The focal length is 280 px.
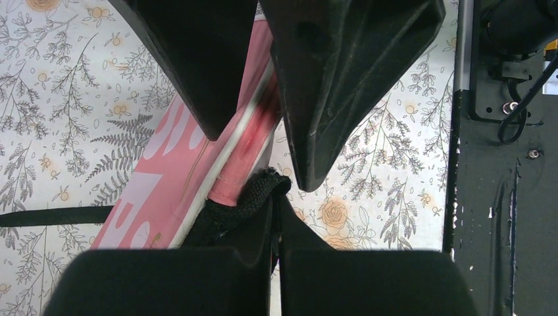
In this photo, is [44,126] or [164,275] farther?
[44,126]

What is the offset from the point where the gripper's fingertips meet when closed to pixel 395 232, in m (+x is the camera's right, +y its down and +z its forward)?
(0.121, 0.055, 0.141)

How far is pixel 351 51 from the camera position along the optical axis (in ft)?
0.265

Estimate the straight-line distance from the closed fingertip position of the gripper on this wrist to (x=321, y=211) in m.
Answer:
0.155

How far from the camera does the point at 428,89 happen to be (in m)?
0.306

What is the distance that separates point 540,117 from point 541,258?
14.5cm

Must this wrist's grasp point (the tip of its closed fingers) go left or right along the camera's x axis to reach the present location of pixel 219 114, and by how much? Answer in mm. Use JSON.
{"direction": "left", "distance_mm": 26}

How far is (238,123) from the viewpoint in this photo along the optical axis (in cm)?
13.4

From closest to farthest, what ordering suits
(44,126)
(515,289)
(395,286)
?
(395,286)
(515,289)
(44,126)

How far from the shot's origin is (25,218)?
29.2 centimetres

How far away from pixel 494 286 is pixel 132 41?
1.525 ft

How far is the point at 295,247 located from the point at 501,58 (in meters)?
0.344

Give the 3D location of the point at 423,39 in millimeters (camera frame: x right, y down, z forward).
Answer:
(49, -41, 96)

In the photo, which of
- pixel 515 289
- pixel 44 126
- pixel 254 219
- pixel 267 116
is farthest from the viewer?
pixel 44 126

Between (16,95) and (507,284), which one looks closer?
(507,284)

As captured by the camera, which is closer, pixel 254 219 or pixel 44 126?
pixel 254 219

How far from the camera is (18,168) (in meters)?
0.300

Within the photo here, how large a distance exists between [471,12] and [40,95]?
19.16 inches

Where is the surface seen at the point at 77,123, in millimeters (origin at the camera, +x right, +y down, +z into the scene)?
(-220, -41, 305)

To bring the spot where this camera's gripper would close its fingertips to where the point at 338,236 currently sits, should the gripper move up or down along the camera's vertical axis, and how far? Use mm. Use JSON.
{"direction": "down", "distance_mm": 58}

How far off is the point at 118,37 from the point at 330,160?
317mm

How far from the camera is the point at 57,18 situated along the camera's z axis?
317 mm

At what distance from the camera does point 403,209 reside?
0.961 ft

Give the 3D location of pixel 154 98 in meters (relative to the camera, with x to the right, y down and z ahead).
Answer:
(-0.138, -0.068, 0.307)

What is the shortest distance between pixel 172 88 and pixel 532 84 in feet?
1.253

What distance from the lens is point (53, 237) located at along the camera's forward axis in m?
0.292

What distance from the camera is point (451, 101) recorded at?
0.305 m
